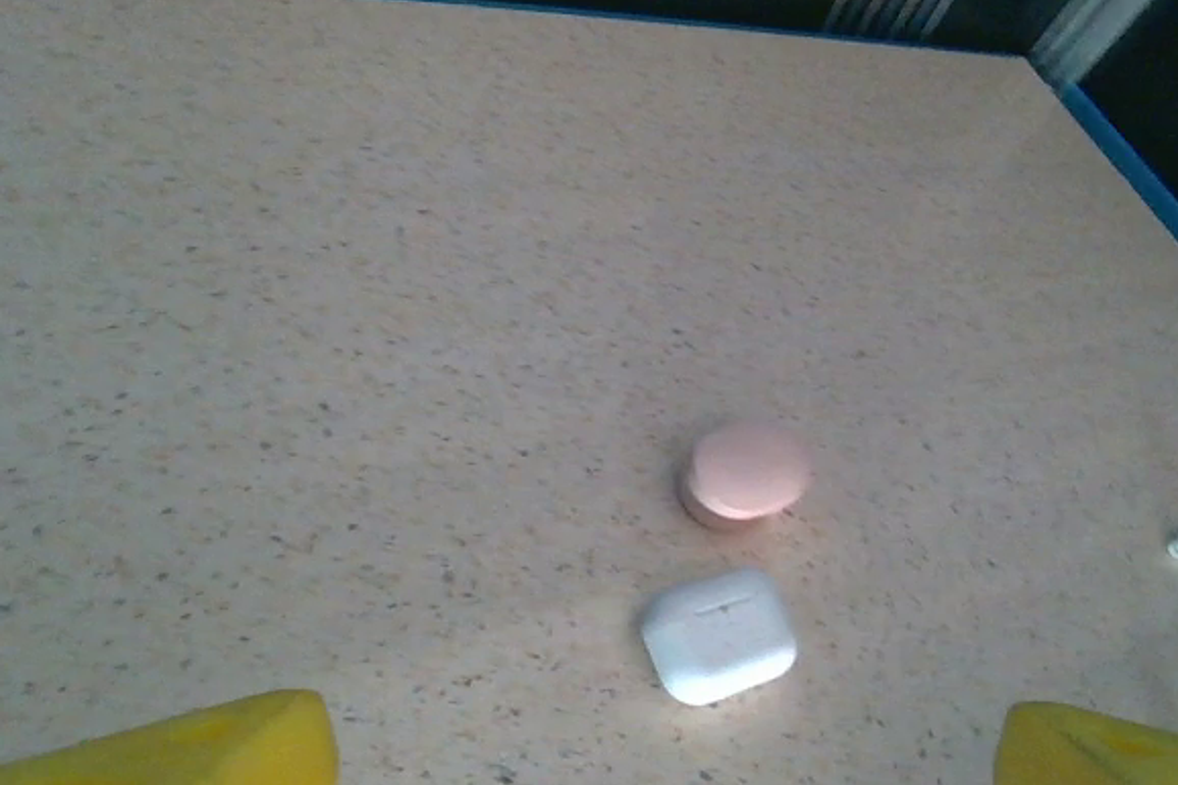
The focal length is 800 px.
Moving the white case located at [720, 637] toward the pink case located at [744, 469]: up or down, as seen in the picture?
a) up
b) down
a)
Is the pink case located at [744, 469] skinnier than 30mm?
a) No
b) Yes
a)
